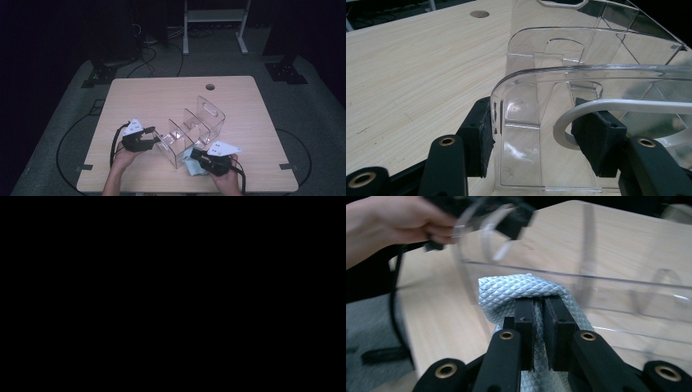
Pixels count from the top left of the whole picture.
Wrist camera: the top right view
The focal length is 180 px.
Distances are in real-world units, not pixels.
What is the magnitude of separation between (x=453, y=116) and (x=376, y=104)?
0.335 ft

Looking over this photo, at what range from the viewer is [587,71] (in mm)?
75

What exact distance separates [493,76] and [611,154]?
237 millimetres

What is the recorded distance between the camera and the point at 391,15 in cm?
183.3

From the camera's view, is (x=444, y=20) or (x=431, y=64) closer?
(x=431, y=64)

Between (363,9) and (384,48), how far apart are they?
6.871 feet

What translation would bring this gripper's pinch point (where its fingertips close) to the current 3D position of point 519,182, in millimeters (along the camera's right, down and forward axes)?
(-9, 75, 59)

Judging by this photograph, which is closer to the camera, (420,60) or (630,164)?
(630,164)

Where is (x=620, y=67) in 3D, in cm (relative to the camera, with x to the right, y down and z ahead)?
(4.3, -1.3, 7.5)

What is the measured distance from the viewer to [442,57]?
0.313 m

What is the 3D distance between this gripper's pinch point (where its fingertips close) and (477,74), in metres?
0.197

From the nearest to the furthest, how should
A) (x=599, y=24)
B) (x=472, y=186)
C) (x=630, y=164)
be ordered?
(x=630, y=164) → (x=472, y=186) → (x=599, y=24)

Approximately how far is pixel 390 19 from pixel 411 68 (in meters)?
2.025

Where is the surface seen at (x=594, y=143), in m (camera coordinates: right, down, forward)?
(0.034, 0.020, 0.078)

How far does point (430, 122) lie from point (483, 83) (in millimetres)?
94

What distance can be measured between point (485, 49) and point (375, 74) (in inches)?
7.19

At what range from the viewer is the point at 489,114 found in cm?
8.7

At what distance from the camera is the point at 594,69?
2.95 inches

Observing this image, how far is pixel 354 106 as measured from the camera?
0.224m

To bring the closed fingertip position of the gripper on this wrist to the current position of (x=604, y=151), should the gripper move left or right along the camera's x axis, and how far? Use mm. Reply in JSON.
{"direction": "right", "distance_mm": 25}

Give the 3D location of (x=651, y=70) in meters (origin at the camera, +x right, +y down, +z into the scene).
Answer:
(0.056, -0.012, 0.075)

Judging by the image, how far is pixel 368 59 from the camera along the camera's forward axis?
0.292 metres

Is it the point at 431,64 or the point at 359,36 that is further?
the point at 359,36

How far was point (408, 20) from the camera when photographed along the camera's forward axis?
400 millimetres

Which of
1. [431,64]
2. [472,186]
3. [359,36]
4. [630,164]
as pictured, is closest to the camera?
[630,164]

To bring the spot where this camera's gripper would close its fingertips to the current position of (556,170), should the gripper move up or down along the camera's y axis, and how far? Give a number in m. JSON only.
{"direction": "down", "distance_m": 0.066}

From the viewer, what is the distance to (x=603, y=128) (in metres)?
0.071
